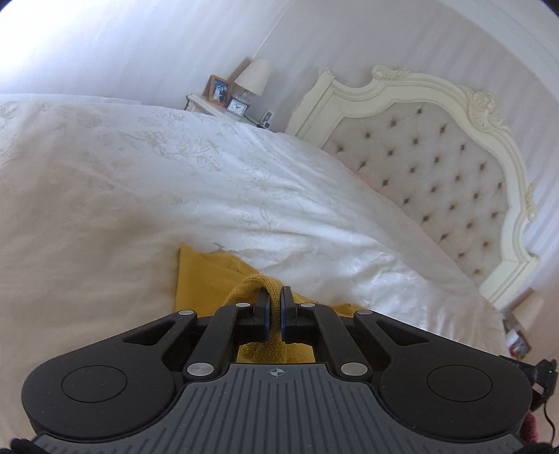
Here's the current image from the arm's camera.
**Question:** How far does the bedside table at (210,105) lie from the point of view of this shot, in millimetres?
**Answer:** 1375 mm

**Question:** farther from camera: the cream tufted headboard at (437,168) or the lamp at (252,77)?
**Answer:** The lamp

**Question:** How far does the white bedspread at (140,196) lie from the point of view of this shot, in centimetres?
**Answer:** 34.5 cm

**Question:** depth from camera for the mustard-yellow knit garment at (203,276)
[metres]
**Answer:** 0.315 m

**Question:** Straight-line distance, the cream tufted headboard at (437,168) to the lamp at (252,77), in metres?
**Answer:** 1.239 m

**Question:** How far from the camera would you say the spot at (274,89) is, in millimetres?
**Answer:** 1567 mm

